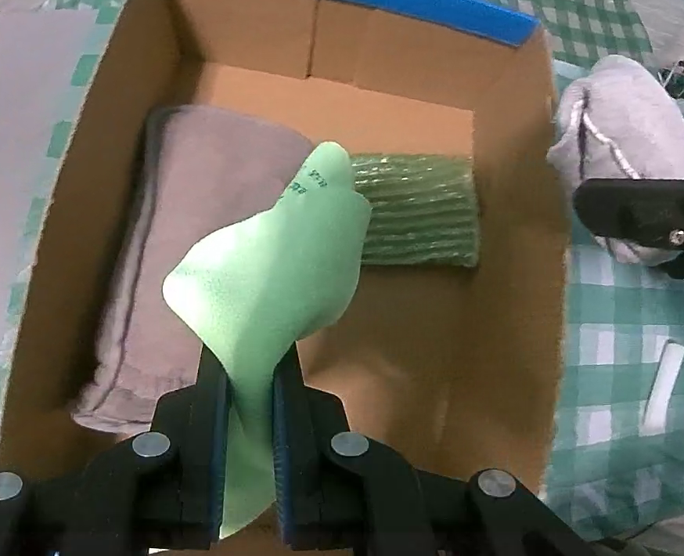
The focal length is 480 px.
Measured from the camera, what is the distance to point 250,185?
0.266m

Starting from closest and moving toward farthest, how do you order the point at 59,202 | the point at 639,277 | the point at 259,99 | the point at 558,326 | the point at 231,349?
1. the point at 231,349
2. the point at 59,202
3. the point at 558,326
4. the point at 259,99
5. the point at 639,277

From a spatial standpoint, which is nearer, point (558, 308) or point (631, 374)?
point (558, 308)

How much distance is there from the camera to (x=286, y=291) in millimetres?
117

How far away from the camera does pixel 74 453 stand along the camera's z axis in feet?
0.758

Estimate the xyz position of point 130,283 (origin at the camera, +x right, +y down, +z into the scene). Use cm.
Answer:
(-11.0, 0.5, 23.5)

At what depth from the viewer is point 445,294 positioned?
1.013 feet

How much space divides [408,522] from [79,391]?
218 millimetres

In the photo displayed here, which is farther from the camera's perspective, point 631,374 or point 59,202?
point 631,374

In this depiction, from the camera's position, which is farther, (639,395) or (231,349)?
(639,395)

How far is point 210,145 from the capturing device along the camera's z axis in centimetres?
27.1

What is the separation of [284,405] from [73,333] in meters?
0.169

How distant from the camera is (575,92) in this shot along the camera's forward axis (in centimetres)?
12.8

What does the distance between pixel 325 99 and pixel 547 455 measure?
26.2 centimetres

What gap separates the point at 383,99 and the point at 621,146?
23.0 cm

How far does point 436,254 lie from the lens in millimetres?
296

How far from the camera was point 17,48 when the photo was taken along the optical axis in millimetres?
287

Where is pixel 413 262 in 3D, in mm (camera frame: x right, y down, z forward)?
(45, -9, 296)

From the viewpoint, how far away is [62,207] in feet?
0.597

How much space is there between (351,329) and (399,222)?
2.83 inches

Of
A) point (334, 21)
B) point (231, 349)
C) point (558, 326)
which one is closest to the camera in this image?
point (231, 349)

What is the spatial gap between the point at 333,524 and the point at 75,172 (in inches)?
7.42

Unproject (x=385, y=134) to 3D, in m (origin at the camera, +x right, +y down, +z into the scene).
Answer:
(0.032, -0.098, 0.322)
